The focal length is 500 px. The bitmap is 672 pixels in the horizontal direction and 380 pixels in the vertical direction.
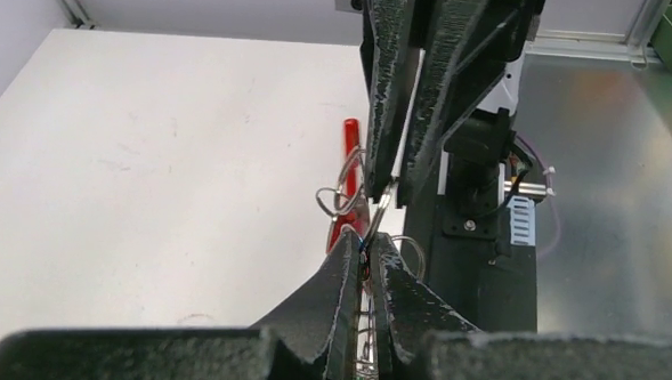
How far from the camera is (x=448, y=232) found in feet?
2.03

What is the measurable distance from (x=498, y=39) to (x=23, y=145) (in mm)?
821

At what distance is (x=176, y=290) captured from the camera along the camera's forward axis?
0.63 m

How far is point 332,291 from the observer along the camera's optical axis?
0.10 m

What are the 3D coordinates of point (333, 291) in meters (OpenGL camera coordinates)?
(0.000, -0.020, -0.097)

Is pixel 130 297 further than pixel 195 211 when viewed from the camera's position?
No

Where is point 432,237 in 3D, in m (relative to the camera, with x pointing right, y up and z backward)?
(0.124, -0.061, -0.623)

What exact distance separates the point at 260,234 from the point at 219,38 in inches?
16.15

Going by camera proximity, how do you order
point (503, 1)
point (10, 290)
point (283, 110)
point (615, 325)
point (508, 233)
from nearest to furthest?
point (503, 1), point (615, 325), point (508, 233), point (10, 290), point (283, 110)

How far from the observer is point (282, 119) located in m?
0.76

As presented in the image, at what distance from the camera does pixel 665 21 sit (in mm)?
707

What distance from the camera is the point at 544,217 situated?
62.2cm

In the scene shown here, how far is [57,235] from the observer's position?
2.272 feet

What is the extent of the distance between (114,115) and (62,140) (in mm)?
84

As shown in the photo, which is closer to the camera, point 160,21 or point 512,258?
point 512,258

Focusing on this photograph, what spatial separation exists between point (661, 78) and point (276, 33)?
0.65 meters

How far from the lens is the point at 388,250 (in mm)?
125

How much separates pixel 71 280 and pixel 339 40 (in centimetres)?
56.9

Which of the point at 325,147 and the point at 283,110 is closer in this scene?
the point at 325,147

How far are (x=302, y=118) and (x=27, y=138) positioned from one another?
0.43 m

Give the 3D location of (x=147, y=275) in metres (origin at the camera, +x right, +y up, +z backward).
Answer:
(-0.236, -0.108, -0.644)

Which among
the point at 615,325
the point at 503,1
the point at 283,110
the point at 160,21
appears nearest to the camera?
the point at 503,1

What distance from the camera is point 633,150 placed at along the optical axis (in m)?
0.66
